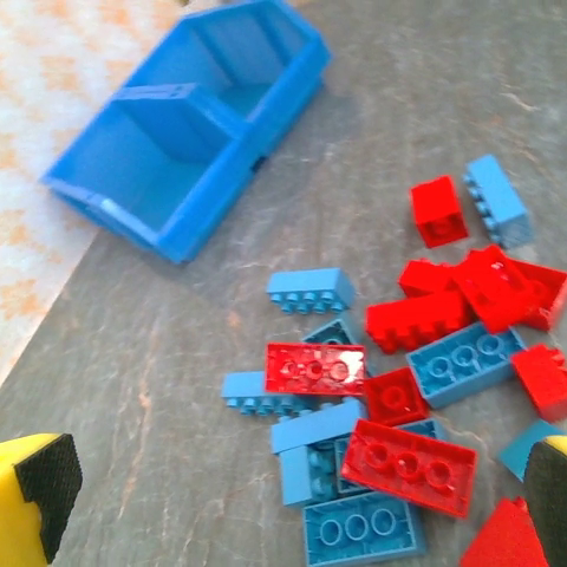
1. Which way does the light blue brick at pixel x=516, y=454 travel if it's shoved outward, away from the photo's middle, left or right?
right
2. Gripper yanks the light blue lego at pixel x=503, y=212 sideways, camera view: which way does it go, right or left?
left
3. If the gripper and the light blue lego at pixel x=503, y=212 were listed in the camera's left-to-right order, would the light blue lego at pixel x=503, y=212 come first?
no
